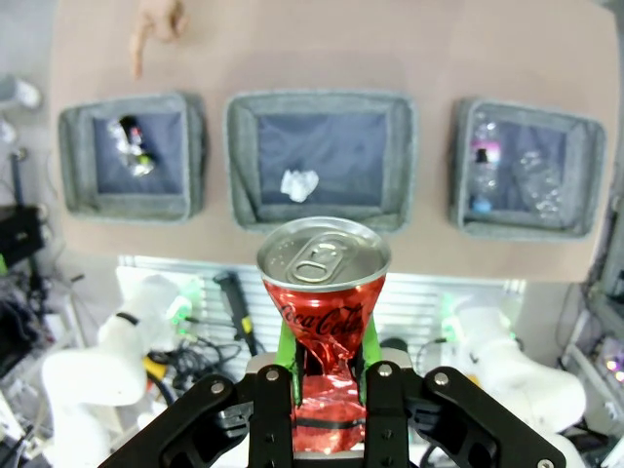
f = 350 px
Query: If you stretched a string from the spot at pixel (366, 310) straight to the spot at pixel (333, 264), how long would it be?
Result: 1.9 cm
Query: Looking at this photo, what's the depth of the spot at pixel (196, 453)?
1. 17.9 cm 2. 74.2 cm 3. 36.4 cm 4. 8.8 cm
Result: 4
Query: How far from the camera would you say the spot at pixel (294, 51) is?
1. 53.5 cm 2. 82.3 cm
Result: 1
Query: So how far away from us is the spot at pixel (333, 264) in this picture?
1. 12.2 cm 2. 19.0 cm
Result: 1
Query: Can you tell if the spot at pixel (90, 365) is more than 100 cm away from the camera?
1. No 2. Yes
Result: 1
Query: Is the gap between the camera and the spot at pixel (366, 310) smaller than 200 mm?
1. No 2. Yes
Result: 2
